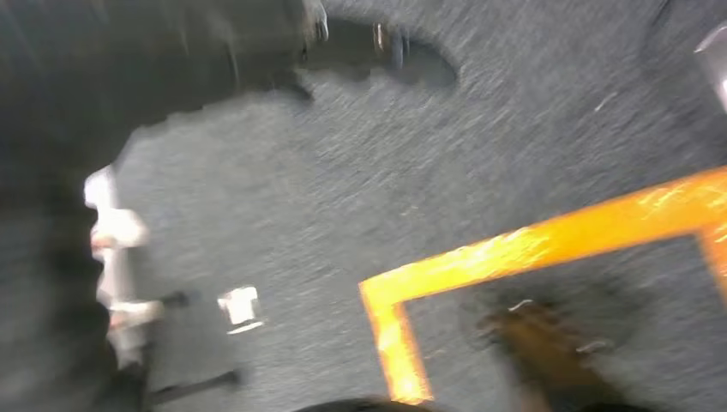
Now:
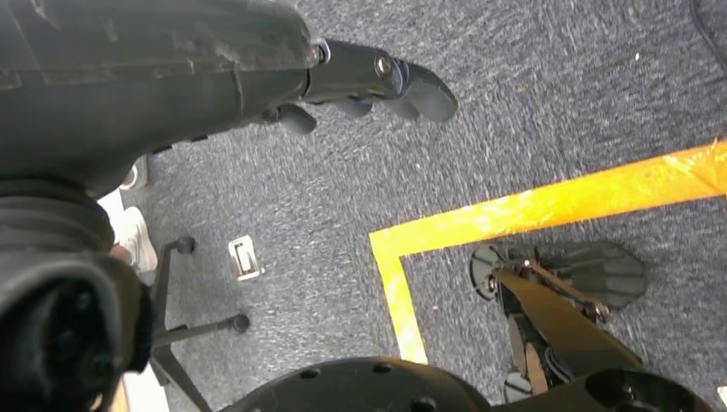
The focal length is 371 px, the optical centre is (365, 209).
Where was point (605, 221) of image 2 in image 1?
[586, 263]
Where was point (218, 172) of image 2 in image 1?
[210, 225]
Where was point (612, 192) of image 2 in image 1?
[590, 234]
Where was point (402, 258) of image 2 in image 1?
[394, 306]
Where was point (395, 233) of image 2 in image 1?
[386, 280]
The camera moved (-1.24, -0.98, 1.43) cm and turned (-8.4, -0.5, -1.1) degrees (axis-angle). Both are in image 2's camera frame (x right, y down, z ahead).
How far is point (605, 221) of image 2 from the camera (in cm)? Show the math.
In image 1: (586, 263)
Lens distortion: small
With the camera's turn undone = (586, 263) rotated by (8.4, 0.5, 1.1) degrees = (587, 213)
Shift in x = 587 - 605 = -18 px
Pixels from centre = 587 - 365 = 222 px
Depth = (focal length * move right - pixels from centre * move ahead) / shift = (371 * (-1.24) - 222 * 1.43) / (-18) = (-460.04 - 317.46) / (-18) = -777.5 / (-18) = 43.2 cm
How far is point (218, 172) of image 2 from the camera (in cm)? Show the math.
In image 1: (210, 225)
Lens distortion: small
With the camera's turn undone = (210, 225) rotated by (8.4, 0.5, 1.1) degrees = (213, 168)
Shift in x = 213 - 218 = -5 px, too small to triangulate
Estimated depth ~ 82.0 cm
